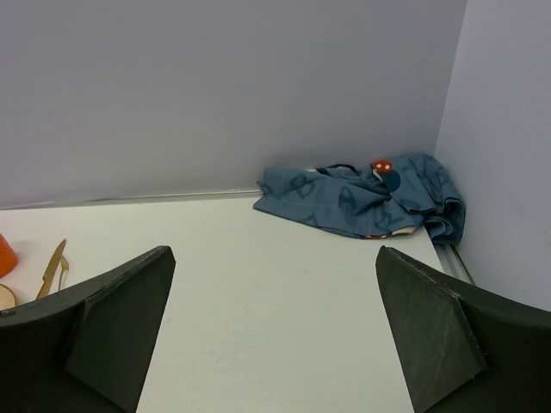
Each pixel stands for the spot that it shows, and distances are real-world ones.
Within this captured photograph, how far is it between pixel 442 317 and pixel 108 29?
0.732 metres

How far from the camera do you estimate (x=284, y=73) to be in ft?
2.184

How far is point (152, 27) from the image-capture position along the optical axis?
618 mm

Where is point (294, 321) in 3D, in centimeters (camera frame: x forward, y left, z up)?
(54.8, -3.6, -18.8)

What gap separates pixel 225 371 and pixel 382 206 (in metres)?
0.452

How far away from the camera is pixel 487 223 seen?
0.559m

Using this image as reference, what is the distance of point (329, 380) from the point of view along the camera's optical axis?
1.542 ft

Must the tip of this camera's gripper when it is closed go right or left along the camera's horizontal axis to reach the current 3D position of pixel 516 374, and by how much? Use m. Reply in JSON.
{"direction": "right", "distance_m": 0.045}

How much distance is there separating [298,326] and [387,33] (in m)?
0.537

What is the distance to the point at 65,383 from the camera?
7.5 cm

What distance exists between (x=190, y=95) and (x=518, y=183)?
0.601 metres

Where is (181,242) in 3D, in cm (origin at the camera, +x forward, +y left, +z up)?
(71.6, 19.3, -7.9)

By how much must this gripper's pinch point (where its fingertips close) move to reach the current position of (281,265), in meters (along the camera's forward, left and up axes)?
(0.488, -0.018, -0.093)

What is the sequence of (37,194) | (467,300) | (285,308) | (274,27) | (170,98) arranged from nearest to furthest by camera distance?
(467,300), (285,308), (274,27), (170,98), (37,194)

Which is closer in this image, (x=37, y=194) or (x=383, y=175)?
(x=383, y=175)

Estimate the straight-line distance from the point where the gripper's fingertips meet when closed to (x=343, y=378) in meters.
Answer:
0.403

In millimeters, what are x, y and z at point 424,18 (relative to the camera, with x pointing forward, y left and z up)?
(592, -269, 329)

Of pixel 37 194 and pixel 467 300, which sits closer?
pixel 467 300

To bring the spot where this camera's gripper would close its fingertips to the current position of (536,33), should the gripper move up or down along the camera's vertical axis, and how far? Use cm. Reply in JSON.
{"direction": "up", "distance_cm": 23.8}

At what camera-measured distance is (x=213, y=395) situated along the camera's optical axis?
46.9cm

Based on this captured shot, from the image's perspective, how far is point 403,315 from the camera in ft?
0.382

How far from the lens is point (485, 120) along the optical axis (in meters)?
0.548

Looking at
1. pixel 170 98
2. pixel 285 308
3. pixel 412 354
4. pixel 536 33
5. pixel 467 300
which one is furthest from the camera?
pixel 170 98

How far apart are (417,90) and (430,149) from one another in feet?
0.491

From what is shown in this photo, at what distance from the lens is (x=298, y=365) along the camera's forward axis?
1.611 ft

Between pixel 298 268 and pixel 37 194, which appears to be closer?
pixel 298 268

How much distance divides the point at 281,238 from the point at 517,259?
39.6cm
